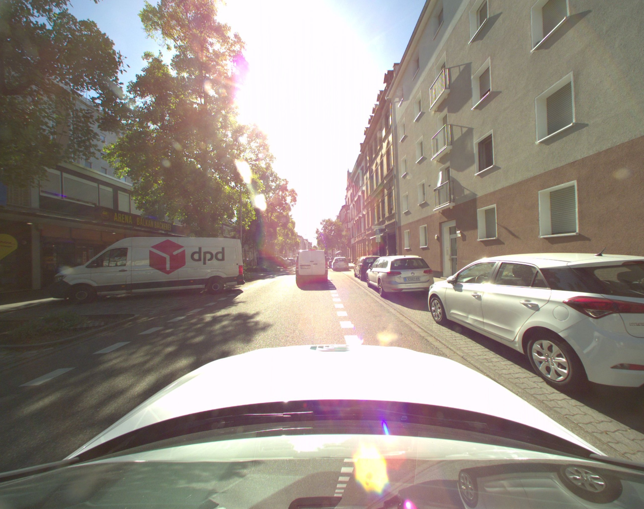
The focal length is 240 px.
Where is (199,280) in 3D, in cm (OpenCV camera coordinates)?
(-557, 118, 1053)

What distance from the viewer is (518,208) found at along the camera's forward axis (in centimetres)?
817

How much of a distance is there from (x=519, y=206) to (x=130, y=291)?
1460 cm

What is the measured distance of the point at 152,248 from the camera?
32.5 feet

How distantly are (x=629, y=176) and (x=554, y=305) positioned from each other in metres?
5.27

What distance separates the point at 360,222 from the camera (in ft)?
129

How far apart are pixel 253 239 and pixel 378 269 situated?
2266cm

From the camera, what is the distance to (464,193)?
11.1 metres

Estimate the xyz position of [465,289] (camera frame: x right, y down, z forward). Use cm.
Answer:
(247, 64, 428)

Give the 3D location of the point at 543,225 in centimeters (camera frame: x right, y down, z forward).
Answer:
(666, -83, 740)

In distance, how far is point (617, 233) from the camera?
18.0ft

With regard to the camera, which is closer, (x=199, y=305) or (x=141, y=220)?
(x=199, y=305)

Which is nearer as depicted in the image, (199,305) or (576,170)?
(576,170)

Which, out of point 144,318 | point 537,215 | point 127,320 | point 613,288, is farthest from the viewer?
point 537,215

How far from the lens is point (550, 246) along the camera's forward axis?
707 centimetres

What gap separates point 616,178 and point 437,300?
497 cm

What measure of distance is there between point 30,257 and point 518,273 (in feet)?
64.3

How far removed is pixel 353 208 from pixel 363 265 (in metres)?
33.8

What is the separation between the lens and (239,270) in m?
11.3

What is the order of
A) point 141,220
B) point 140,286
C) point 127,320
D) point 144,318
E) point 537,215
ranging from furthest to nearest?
point 141,220, point 140,286, point 537,215, point 144,318, point 127,320

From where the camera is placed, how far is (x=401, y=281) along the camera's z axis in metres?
8.05

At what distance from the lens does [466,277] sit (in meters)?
4.42
